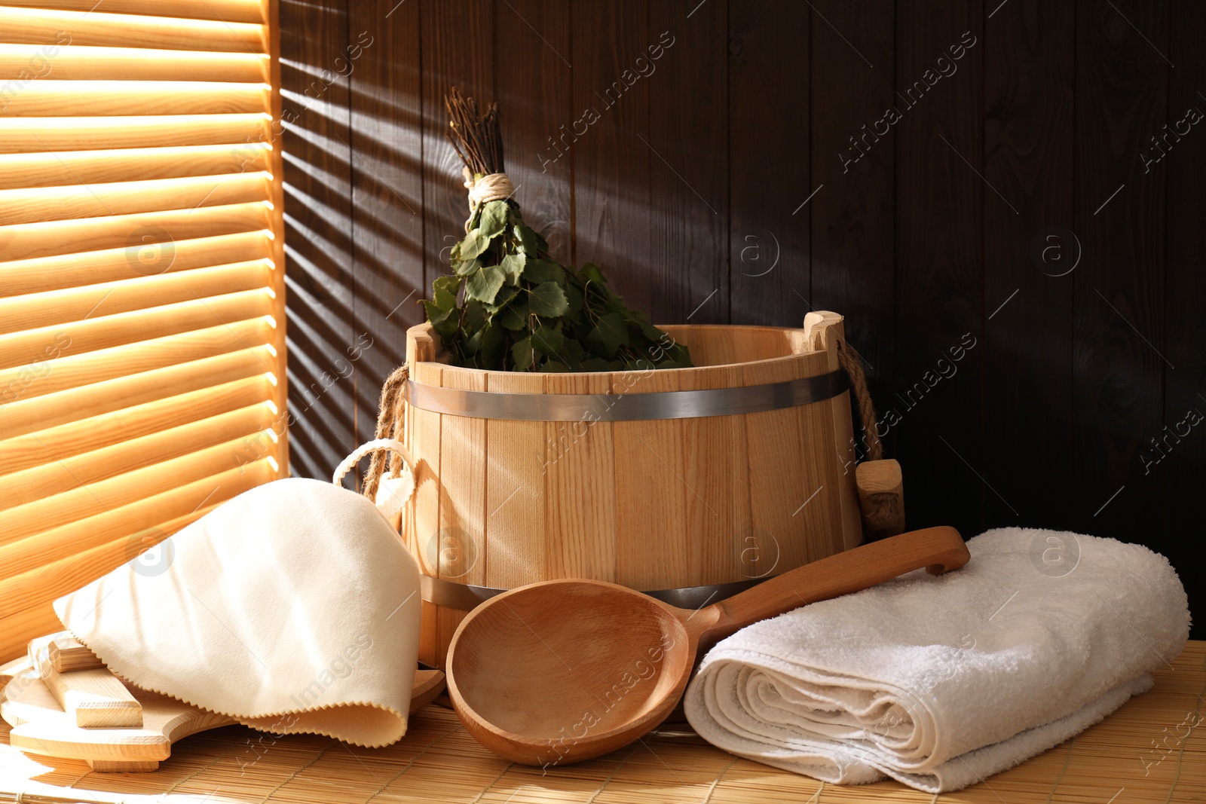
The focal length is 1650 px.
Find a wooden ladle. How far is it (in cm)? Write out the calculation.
Position in the image: (629, 650)
Edge pixels: (455, 704), (962, 542)
Apparent size = sqrt((962 - 455)^2 + (704 - 542)^2) = 532 px
Physical size: about 36.7 cm
Depth = focal length * physical size / apparent size = 1650 * 36.7 / 532 = 113.8 cm
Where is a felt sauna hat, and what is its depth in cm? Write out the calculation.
Position in the image: (268, 616)
Edge pixels: (54, 605), (416, 623)
Apparent size = sqrt((416 - 54)^2 + (623 - 605)^2) = 362 px
Physical size: about 24.5 cm
Depth = focal length * physical size / apparent size = 1650 * 24.5 / 362 = 111.7 cm
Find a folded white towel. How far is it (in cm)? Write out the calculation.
Position in the image: (948, 662)
Edge pixels: (695, 727), (1187, 604)
Apparent size = sqrt((1187 - 695)^2 + (727 - 604)^2) = 507 px
Physical size: about 33.5 cm
Depth = focal length * physical size / apparent size = 1650 * 33.5 / 507 = 109.0 cm
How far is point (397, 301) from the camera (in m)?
1.517
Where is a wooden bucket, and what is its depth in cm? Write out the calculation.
Position in the image: (626, 476)
Edge pixels: (405, 508), (850, 444)
Apparent size = sqrt((850 - 405)^2 + (508 - 444)^2) = 450 px
Physical size: about 31.5 cm
Depth = focal length * physical size / apparent size = 1650 * 31.5 / 450 = 115.5 cm
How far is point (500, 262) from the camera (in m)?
1.270
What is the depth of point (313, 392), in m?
1.552
